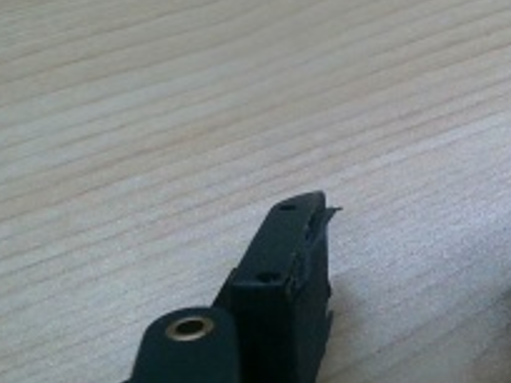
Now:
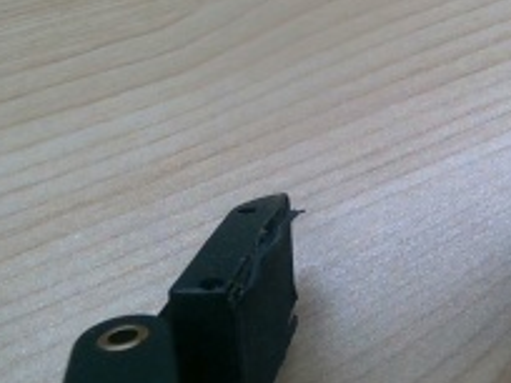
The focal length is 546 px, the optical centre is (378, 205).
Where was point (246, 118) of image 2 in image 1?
[292, 81]
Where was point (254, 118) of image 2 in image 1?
[299, 81]
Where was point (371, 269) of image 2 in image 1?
[404, 215]
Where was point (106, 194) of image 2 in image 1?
[164, 143]
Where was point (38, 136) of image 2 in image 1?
[105, 92]
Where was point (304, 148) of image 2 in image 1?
[344, 109]
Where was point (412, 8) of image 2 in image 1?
out of view
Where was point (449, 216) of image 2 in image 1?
[477, 172]
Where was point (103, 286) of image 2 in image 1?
[161, 222]
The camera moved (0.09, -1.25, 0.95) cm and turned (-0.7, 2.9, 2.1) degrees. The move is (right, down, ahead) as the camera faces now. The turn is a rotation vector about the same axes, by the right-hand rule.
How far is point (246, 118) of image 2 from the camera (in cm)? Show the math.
Same point in image 1: (292, 81)
Lens distortion: small
Corrected for the turn = (292, 81) rotated by (0.7, -2.9, -2.1) degrees = (258, 77)
Disparity in y = 77 - 118 = -41 px
Pixels from centre = 77 - 205 = -128 px
Depth = (focal length * move down - pixels from centre * move ahead) / disparity = (546 * (-1.25) - (-128) * 0.95) / (-41) = (-682.5 - (-121.6)) / (-41) = -560.9 / (-41) = 13.7 cm
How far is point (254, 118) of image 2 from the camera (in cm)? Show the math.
Same point in image 1: (299, 81)
Lens distortion: small
Corrected for the turn = (299, 81) rotated by (0.7, -2.9, -2.1) degrees = (266, 76)
Disparity in y = 76 - 118 = -42 px
Pixels from centre = 76 - 205 = -129 px
Depth = (focal length * move down - pixels from centre * move ahead) / disparity = (546 * (-1.25) - (-129) * 0.95) / (-42) = (-682.5 - (-122.55)) / (-42) = -559.95 / (-42) = 13.3 cm
